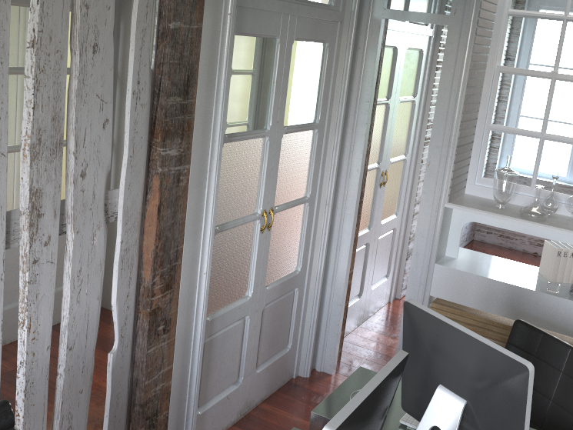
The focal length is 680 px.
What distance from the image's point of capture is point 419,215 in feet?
12.3

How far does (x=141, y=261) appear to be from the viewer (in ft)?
8.65

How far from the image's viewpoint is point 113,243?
4623mm

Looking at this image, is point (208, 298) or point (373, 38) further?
point (373, 38)

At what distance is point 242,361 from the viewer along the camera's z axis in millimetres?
3540

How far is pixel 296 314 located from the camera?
3957 mm

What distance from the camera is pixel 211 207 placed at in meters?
2.83

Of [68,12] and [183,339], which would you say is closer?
[68,12]

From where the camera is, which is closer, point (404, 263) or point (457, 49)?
point (457, 49)

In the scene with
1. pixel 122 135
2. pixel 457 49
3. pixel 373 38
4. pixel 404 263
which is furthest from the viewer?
pixel 404 263

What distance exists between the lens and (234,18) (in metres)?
2.64

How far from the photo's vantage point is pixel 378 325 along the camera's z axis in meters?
4.98

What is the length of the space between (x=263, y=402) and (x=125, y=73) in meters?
2.18

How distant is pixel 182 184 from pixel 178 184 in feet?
0.09

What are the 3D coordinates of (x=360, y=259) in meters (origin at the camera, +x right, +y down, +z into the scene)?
(0.51, 0.30, 4.69)

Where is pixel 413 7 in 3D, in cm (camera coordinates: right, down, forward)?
(68, -112, 359)

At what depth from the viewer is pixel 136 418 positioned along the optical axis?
2.80 metres

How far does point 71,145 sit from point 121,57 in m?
2.30

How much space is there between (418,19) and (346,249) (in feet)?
4.49

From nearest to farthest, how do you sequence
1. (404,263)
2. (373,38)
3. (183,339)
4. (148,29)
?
(148,29), (183,339), (373,38), (404,263)

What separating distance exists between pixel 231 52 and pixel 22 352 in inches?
55.4

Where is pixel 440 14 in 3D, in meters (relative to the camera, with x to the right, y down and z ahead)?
(0.80, -1.05, 3.48)

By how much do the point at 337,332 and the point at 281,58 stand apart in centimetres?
178
